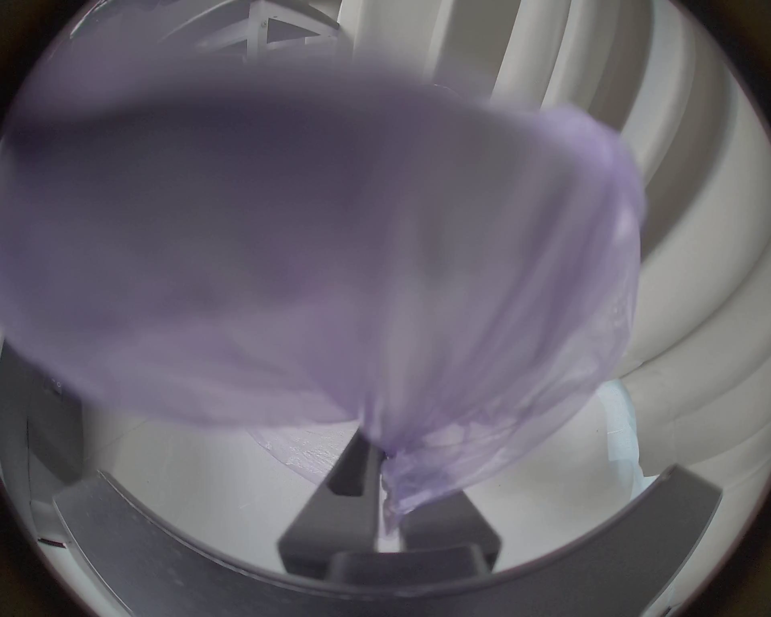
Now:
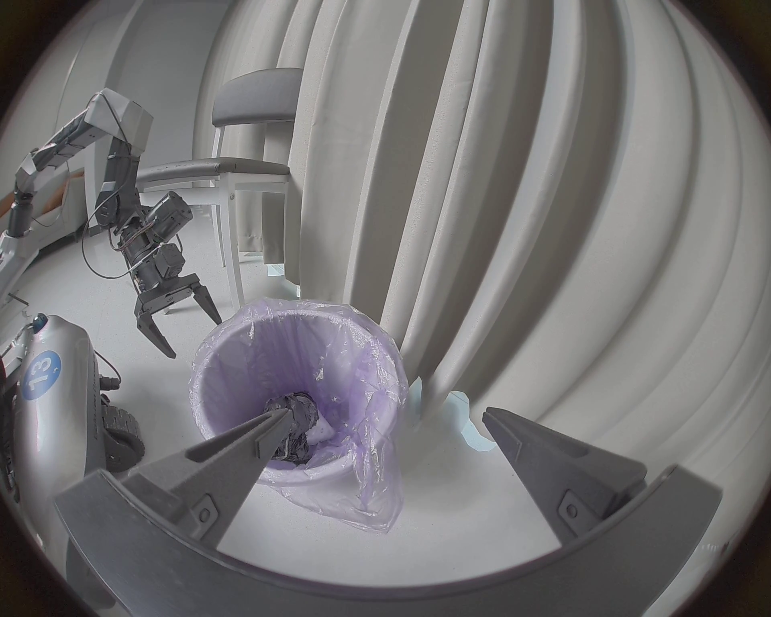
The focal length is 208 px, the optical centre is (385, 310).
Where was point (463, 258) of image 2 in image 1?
out of view
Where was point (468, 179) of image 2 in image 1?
out of view
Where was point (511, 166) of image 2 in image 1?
out of view
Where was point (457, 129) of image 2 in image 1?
out of view
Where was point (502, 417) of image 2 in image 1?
on the gripper
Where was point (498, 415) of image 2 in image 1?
on the gripper
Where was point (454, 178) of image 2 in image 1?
out of view
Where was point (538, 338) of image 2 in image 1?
out of view
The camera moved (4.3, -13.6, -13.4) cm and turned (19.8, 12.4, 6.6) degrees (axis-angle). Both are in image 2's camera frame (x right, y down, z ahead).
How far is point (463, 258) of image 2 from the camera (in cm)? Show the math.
In image 1: out of view, so can't triangulate
Depth by eye: about 29.6 cm
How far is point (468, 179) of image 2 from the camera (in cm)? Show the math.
In image 1: out of view, so can't triangulate
Depth by eye: about 22.4 cm
